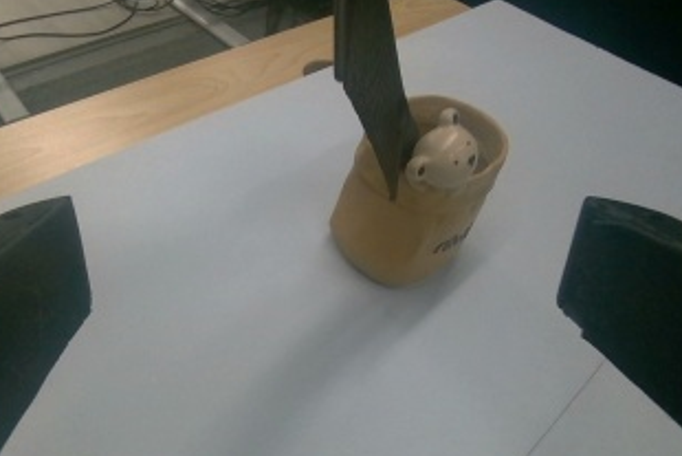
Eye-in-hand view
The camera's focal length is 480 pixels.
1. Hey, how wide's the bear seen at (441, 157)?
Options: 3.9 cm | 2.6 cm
2.6 cm
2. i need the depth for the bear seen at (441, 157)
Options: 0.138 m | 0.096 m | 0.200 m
0.200 m
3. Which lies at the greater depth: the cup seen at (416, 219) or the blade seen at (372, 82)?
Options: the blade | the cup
the cup
